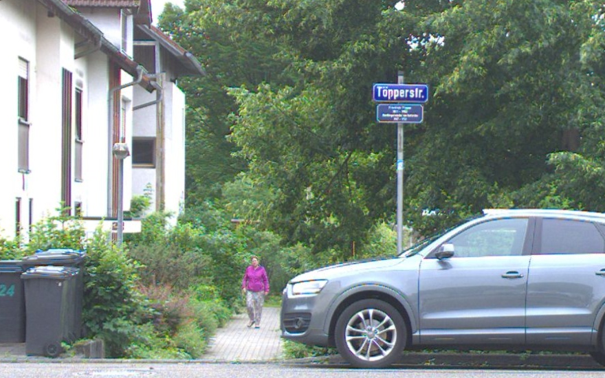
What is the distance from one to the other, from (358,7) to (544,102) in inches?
94.4

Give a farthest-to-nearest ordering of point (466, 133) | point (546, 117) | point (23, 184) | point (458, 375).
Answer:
point (23, 184), point (466, 133), point (546, 117), point (458, 375)

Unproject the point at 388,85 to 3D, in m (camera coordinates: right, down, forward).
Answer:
(1.05, -1.25, 28.73)

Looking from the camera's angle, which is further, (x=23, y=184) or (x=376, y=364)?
(x=23, y=184)

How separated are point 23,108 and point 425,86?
64.5 ft

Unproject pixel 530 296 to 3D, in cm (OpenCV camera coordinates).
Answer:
(220, 104, 2274)

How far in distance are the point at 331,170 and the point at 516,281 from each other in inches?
374

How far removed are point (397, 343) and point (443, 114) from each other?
3345 millimetres

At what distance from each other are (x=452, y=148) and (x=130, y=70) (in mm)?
32957

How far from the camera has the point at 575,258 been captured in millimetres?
22829

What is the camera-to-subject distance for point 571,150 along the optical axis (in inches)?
1217

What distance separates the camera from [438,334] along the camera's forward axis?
2270cm

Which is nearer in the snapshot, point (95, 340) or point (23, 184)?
point (95, 340)

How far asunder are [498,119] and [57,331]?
6.44m

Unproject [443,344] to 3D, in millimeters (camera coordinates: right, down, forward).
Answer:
(1358, 1494, 22750)

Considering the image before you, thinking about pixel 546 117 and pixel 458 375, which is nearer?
pixel 458 375

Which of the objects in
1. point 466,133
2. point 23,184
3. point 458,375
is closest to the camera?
point 458,375

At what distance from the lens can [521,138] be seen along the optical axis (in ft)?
87.8

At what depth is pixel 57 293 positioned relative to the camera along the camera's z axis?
25.2 metres

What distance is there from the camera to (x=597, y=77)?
85.7 feet

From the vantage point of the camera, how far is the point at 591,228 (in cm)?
2318

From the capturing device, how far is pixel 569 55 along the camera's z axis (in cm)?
2701

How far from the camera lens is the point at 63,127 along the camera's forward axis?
49.4 m
